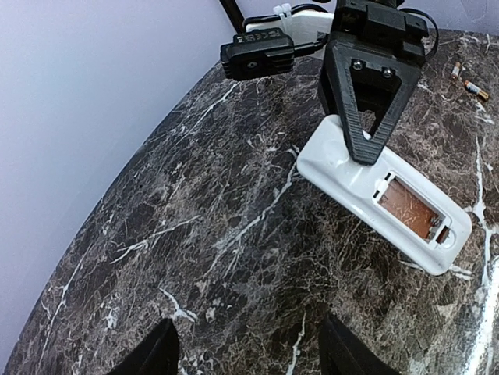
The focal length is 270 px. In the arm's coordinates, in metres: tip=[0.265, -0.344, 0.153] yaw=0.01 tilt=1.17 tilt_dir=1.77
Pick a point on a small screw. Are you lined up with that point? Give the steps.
Small screw: at (357, 66)
Where the gripper would land, going straight down: (318, 353)
Offset right in the picture ≈ 0.082 m
Offset up in the picture ≈ 0.135 m
Picture right, in the arm's axes = (cos(yaw), sin(yaw)) = (cos(0.01), sin(0.01)) = (1.000, 0.010)
Picture up, in the arm's axes = (-sin(yaw), cos(yaw)) = (-0.010, 1.000)
Move = offset right × picture right + offset up × picture up = 0.082 × (1.000, 0.010) + 0.135 × (-0.010, 1.000) = (0.081, 0.136) m
Target = tip + move = (0.265, -0.344) + (0.081, 0.136) = (0.346, -0.208) m
Distance to move = √(0.081² + 0.136²) = 0.158 m
Lined up (within 0.02 m)? 0.158 ≥ 0.02, so no
